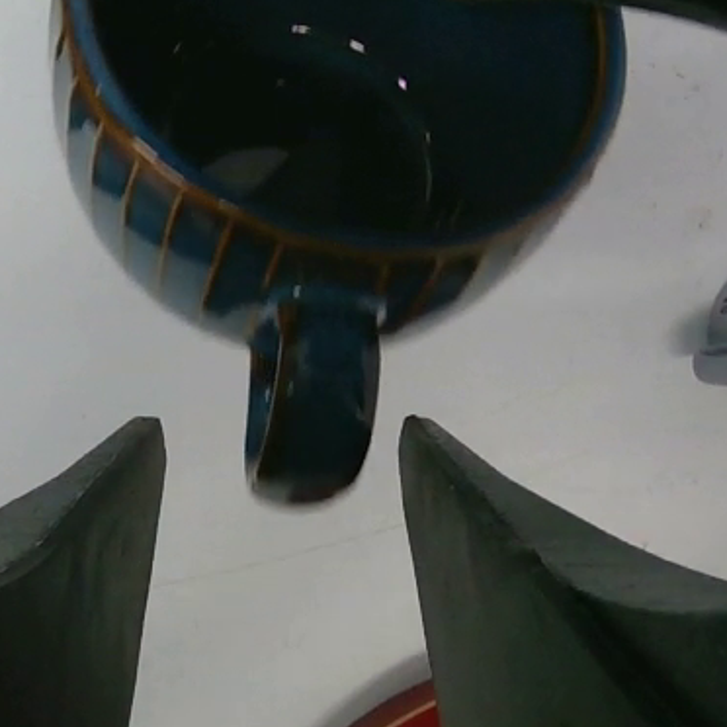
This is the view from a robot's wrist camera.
> Which way, right or left, should the robot turn its wrist to bring the mug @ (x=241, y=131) to the middle of the picture? Format: JSON
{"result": "left"}
> Taking x to grow rightward, would the offset dx = x_object - x_centre for the mug be positive or negative? Format: JSON
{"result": "negative"}
